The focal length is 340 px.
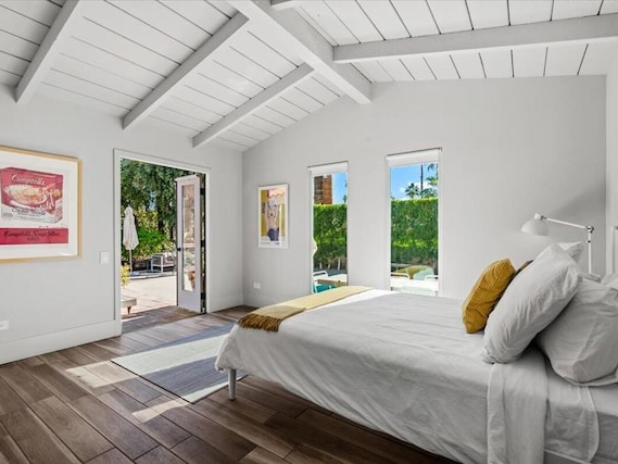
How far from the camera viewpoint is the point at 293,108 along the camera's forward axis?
447 cm

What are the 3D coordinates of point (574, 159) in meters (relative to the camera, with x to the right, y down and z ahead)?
(2.40, -0.66, 3.13)

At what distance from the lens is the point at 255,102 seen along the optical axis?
399cm

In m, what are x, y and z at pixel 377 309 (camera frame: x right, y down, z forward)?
(0.52, 0.59, 2.59)

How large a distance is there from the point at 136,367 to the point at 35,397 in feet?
2.37

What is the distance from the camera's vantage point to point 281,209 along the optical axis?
5013 millimetres

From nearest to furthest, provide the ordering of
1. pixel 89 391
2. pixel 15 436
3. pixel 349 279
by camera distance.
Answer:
pixel 15 436 → pixel 89 391 → pixel 349 279

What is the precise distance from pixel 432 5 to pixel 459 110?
152cm

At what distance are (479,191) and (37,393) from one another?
4.29m

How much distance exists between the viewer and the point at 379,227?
4.16m

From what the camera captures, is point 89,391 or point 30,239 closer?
point 89,391

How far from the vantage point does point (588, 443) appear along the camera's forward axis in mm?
1250

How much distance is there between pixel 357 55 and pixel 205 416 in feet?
10.4

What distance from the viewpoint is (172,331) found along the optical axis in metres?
4.04

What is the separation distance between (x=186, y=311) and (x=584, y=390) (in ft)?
15.7

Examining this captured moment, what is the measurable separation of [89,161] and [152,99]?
3.25 ft

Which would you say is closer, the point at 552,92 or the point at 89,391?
the point at 89,391

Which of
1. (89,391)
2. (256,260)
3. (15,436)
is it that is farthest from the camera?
(256,260)

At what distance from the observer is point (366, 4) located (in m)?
2.44

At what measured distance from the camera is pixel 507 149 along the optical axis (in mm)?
3405

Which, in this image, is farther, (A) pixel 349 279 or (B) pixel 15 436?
(A) pixel 349 279

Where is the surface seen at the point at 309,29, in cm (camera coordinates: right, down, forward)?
(0, -172, 286)

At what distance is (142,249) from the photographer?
9989 millimetres
